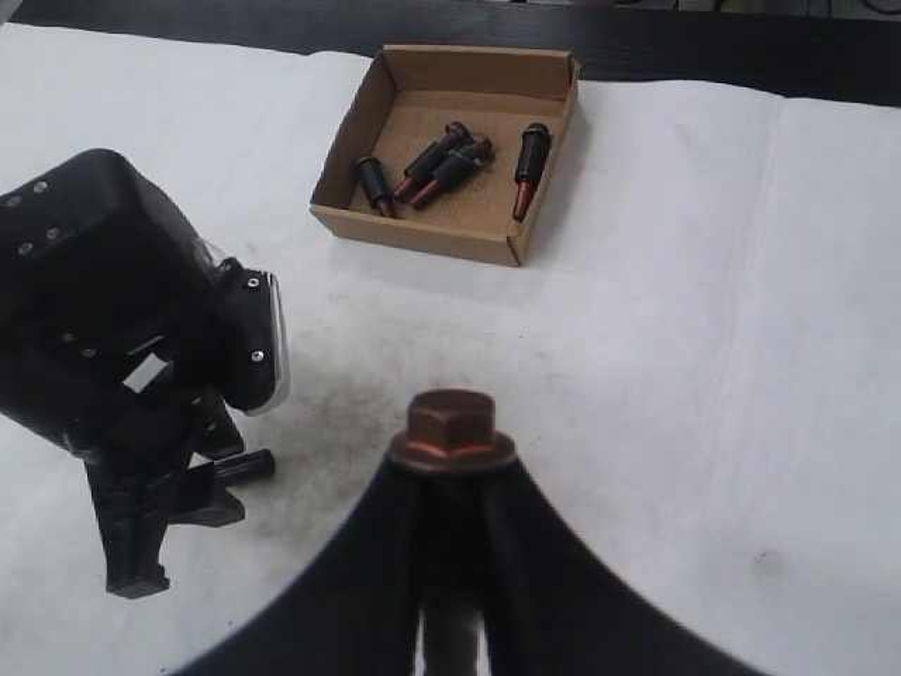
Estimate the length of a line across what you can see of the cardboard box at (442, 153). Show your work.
Actual size ≈ 15.9 cm
Opposite edges: (426, 251), (461, 45)
Size in the image = √((461 − 426)² + (251 − 45)²) = 209 px
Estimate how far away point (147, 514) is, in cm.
31.1
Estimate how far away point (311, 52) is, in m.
0.616
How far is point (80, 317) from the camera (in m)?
0.268
